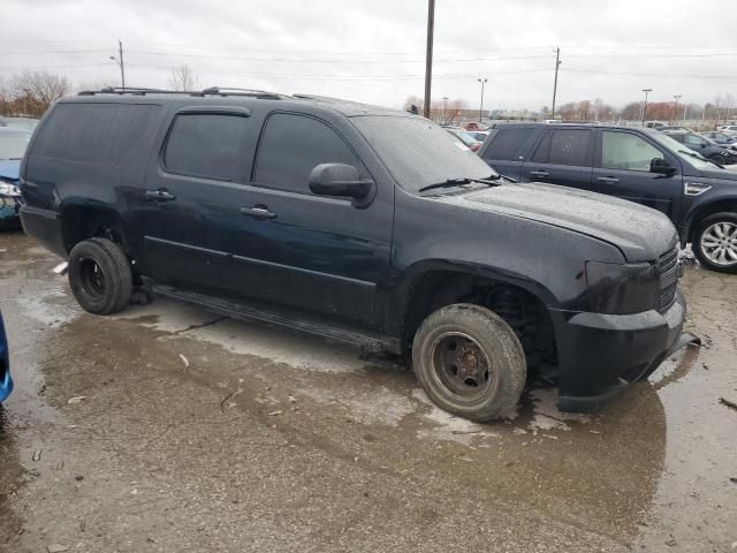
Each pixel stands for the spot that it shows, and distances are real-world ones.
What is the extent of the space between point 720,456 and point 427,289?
5.92 feet

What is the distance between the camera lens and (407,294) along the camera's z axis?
354 cm

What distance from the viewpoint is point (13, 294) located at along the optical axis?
5816 mm

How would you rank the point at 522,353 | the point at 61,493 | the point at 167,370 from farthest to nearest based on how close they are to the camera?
the point at 167,370, the point at 522,353, the point at 61,493

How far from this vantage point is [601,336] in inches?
119

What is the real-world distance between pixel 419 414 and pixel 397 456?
505 mm

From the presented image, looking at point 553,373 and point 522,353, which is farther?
point 553,373

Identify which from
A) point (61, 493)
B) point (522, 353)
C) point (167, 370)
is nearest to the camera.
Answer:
point (61, 493)

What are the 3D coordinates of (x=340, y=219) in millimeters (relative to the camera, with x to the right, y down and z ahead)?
(-175, -354, 3668)

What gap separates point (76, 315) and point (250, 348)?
1.82 m

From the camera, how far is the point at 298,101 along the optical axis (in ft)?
13.3

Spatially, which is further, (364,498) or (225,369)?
(225,369)

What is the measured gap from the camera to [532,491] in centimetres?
282

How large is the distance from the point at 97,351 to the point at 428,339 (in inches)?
98.4

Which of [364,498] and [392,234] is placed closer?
[364,498]

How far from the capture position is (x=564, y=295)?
3061 mm

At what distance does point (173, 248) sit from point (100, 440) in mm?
1688

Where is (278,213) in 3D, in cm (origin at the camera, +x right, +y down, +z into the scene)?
(-59, -41, 388)

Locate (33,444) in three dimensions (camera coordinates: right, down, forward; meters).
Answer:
(-1.76, 0.88, 3.10)

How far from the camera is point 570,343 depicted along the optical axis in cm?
310

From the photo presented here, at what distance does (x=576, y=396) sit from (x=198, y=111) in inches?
129

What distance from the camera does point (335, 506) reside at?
8.73 feet

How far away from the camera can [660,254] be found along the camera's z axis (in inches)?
130
